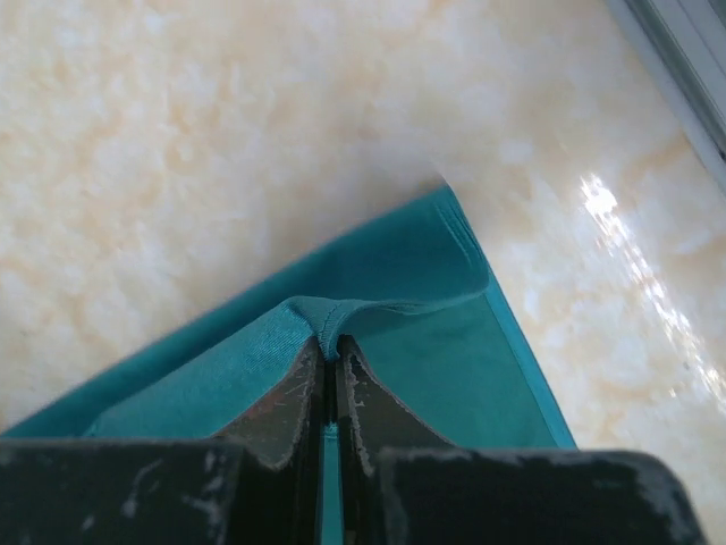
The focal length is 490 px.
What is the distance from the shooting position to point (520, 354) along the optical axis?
0.270 m

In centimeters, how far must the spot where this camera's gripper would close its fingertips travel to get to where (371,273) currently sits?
13.7

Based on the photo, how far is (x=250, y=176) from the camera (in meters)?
0.298

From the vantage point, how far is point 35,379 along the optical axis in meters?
0.385

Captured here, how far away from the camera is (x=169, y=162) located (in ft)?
1.026

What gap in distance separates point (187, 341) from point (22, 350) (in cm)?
16.3

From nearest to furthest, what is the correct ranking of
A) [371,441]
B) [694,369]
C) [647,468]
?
[647,468], [371,441], [694,369]

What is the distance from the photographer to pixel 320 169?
0.285m

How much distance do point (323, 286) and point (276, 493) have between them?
0.250m

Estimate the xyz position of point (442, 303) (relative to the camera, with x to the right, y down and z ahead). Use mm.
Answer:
(43, 17, 270)

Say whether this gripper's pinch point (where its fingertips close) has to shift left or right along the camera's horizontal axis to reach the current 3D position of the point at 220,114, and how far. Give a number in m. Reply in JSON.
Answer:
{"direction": "left", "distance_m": 0.078}

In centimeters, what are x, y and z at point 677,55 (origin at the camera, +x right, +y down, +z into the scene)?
(14.3, -9.9, 22.6)

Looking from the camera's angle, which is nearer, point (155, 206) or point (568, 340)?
point (568, 340)

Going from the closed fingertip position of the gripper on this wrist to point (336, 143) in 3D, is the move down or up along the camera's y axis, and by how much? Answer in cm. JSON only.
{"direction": "up", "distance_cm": 9.5}

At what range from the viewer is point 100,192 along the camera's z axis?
33.2 centimetres

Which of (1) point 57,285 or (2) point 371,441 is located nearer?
(2) point 371,441

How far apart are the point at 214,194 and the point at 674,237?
10.05 inches

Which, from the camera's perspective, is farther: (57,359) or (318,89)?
(57,359)

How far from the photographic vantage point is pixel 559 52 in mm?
240

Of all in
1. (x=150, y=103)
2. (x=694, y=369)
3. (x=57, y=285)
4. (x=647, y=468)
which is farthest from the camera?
(x=57, y=285)

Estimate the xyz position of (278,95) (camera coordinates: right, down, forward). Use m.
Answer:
(-0.049, -0.103, 0.284)

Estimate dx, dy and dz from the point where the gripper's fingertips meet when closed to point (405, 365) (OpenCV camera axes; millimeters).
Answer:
(34, 32, 138)

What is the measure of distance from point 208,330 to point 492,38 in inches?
9.62

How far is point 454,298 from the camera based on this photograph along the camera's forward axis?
271 mm

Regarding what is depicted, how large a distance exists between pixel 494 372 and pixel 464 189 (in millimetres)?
102

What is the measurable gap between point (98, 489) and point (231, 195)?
288mm

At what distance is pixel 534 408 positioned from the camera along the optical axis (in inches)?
10.71
